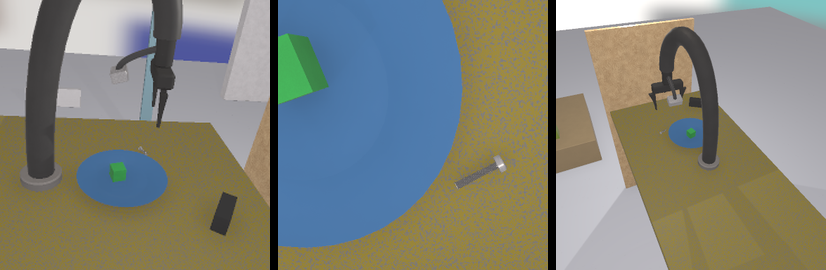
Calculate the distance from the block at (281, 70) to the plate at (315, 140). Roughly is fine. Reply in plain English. In the real scene, the block at (281, 70) and the plate at (315, 140) are separated by 0.05 m, point to point.
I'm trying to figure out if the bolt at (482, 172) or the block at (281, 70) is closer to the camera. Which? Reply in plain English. From the camera's viewpoint, the closer of the bolt at (482, 172) and the block at (281, 70) is the block.
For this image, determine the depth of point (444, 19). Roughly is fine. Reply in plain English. Point (444, 19) has a depth from the camera of 0.19 m.
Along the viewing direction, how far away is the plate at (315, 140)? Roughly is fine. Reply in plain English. In camera coordinates, the plate at (315, 140) has a depth of 0.22 m.
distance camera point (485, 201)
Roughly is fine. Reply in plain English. From the look of it, point (485, 201) is 0.23 m from the camera.
